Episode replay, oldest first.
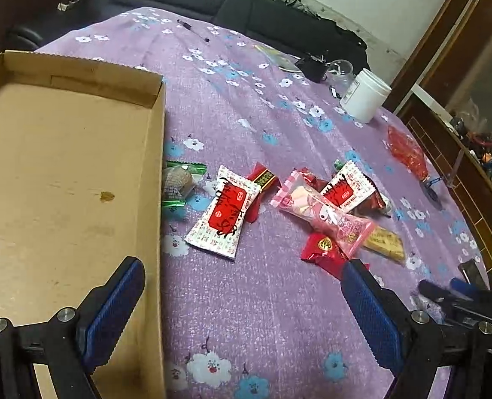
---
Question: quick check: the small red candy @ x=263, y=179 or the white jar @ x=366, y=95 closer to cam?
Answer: the small red candy

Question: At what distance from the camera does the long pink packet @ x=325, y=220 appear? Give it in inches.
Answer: approx. 9.0 inches

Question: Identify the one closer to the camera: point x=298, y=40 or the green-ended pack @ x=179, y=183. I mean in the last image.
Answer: the green-ended pack @ x=179, y=183

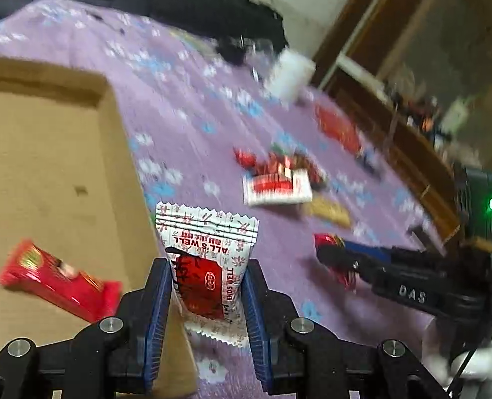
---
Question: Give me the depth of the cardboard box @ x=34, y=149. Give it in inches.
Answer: approx. 8.3 inches

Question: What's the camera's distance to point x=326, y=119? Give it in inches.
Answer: approx. 26.9 inches

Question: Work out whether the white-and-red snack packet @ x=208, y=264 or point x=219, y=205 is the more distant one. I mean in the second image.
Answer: point x=219, y=205

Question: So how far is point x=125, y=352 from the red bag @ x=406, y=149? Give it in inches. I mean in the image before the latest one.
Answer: approx. 25.4 inches

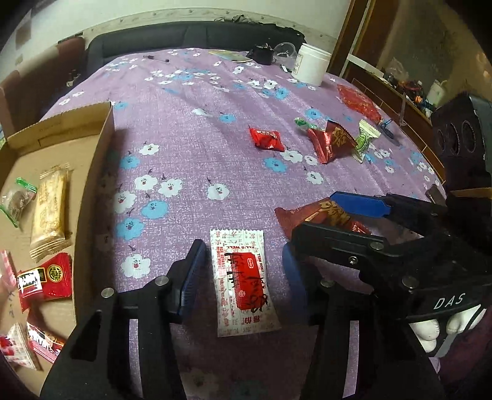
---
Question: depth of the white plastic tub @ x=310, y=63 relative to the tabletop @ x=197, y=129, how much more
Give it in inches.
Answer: approx. 6.1 inches

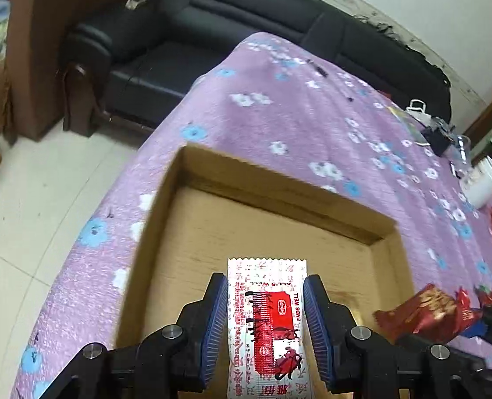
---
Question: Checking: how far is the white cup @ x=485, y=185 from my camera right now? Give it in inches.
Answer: approx. 16.7 inches

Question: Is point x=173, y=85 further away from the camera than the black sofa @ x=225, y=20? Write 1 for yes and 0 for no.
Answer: 0

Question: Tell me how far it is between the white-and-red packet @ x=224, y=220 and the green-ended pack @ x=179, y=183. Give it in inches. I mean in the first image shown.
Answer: approx. 1.7 inches

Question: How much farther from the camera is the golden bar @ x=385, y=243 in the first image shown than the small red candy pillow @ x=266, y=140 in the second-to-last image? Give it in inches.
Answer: 2.9 inches

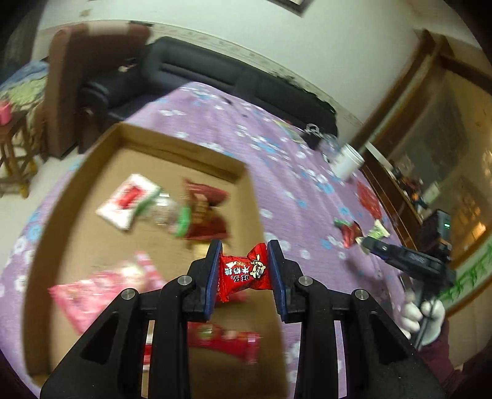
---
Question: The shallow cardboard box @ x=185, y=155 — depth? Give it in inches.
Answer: approx. 10.0 inches

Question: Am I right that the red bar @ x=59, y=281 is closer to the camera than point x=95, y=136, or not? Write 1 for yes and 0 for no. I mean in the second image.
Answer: 1

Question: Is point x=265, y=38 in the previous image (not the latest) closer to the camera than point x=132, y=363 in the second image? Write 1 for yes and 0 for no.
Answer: 0

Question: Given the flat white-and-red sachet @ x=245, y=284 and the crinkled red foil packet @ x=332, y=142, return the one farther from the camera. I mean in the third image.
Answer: the crinkled red foil packet

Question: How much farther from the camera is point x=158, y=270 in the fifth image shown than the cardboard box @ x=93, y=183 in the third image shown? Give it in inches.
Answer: 1.6 inches

